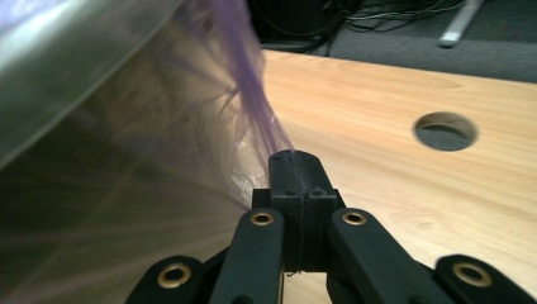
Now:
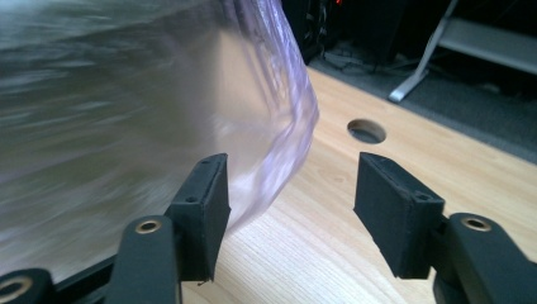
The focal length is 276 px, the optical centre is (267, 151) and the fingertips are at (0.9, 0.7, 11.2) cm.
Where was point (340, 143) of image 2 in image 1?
[410, 162]
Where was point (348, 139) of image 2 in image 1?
[421, 151]
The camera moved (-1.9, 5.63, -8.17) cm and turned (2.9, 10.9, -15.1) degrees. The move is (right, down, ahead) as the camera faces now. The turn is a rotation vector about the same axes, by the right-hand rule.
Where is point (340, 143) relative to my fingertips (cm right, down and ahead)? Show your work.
Match in image 1: (410, 162)
Lens distortion: small
With the camera's turn undone = (410, 162) rotated by (-2.9, -10.9, 15.1) degrees = (341, 202)
Parallax in y = 202 - 143 = 59 px
Pixels from centre = 202 - 151 = 51 px
Depth = (focal length * move down - pixels from centre * move ahead) / parallax = (276 * 5.63 - 51 * (-8.17)) / 59 = (1553.88 - (-416.67)) / 59 = 1970.55 / 59 = 33.4 cm
Right of the camera = (x - centre x) * depth / focal length = (340 - 267) * 33.4 / 276 = 8.8 cm
Down from the camera = (y - centre y) * depth / focal length = (143 - 151) * 33.4 / 276 = -1.0 cm
From the fingertips = (right, down, depth) - fingertips = (8.8, -1.0, 33.4) - (0.9, 0.7, 11.2) = (7.9, -1.7, 22.2) cm
Between the fingers? no
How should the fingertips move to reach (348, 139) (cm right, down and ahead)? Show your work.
Match in image 1: (421, 151)
Lens distortion: small
With the camera's turn undone = (421, 151) rotated by (-2.9, -10.9, 15.1) degrees = (353, 195)
Parallax in y = 195 - 139 = 56 px
Pixels from centre = 195 - 151 = 44 px
Depth = (focal length * move down - pixels from centre * move ahead) / parallax = (276 * 5.63 - 44 * (-8.17)) / 56 = (1553.88 - (-359.48)) / 56 = 1913.36 / 56 = 34.2 cm
Right of the camera = (x - centre x) * depth / focal length = (348 - 267) * 34.2 / 276 = 10.0 cm
Down from the camera = (y - centre y) * depth / focal length = (139 - 151) * 34.2 / 276 = -1.5 cm
From the fingertips = (right, down, depth) - fingertips = (10.0, -1.5, 34.2) - (0.9, 0.7, 11.2) = (9.1, -2.2, 23.0) cm
Between the fingers? no
